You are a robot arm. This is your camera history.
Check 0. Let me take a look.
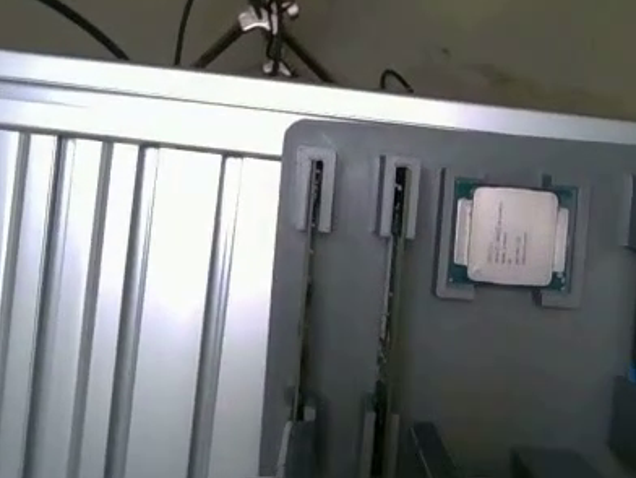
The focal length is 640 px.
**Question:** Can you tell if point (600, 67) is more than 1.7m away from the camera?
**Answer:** no

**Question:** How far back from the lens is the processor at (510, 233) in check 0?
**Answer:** about 0.281m

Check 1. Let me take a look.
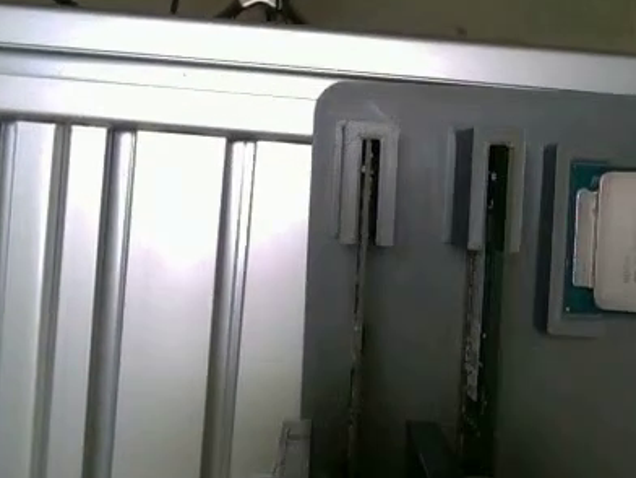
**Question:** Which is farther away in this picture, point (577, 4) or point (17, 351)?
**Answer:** point (577, 4)

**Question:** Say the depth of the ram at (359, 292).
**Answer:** about 0.189m

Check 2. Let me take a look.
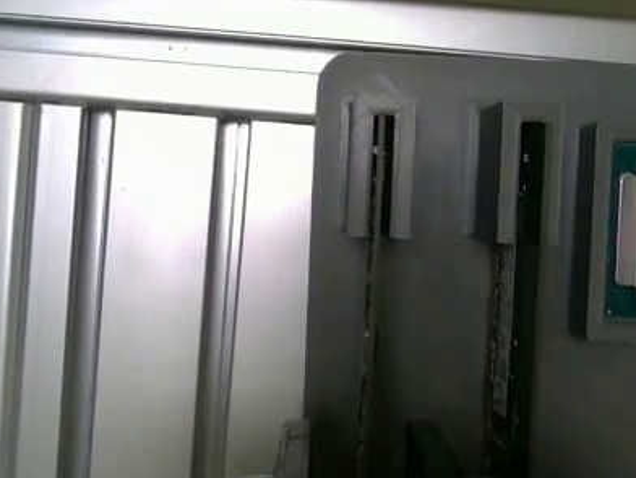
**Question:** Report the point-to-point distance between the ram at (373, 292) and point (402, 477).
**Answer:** about 0.057m

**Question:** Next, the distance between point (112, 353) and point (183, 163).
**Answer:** about 0.059m

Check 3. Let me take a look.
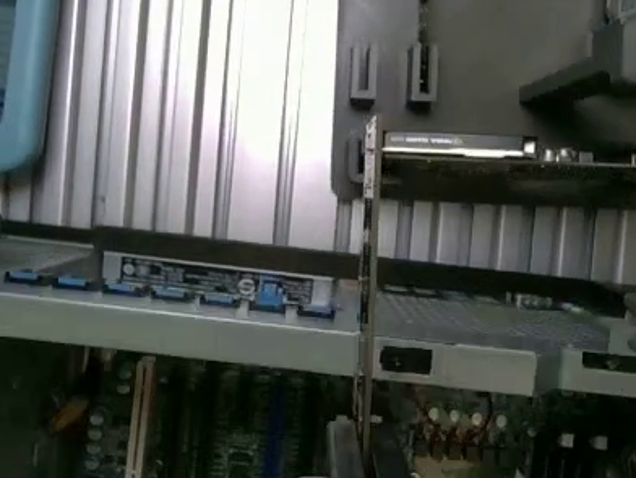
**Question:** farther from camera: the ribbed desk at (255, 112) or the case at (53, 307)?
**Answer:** the ribbed desk

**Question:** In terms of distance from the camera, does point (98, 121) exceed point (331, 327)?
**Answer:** yes

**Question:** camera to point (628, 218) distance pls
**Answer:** about 0.415m

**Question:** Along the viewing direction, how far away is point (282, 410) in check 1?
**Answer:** about 0.214m

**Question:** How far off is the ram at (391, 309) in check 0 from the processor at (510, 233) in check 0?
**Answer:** about 0.062m

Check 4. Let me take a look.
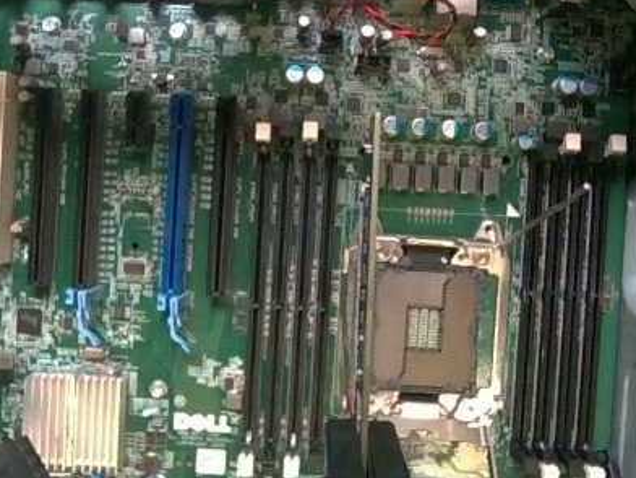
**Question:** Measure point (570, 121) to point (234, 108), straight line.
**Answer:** about 0.155m

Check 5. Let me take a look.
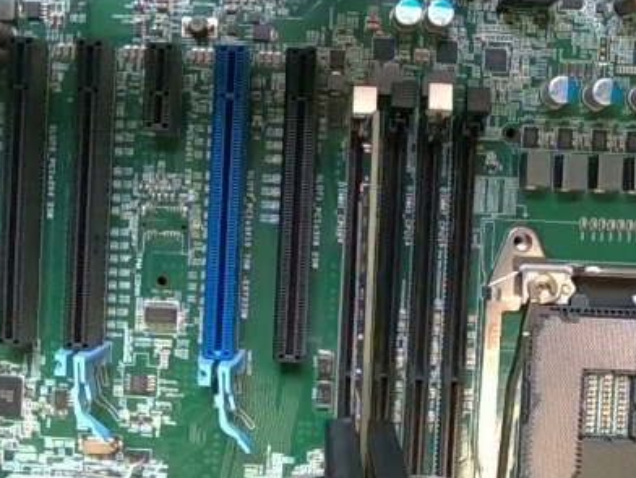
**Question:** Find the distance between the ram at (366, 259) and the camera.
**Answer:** about 0.190m

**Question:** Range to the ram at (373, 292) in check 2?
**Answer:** about 0.165m

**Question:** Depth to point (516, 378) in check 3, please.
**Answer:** about 0.247m

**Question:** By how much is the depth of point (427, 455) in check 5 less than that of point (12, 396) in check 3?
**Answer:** 0.109m

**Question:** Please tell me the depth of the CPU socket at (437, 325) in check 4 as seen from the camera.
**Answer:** about 0.299m

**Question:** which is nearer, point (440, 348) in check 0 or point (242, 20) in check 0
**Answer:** point (440, 348) in check 0

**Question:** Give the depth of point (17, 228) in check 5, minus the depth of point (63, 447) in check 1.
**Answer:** -0.030m

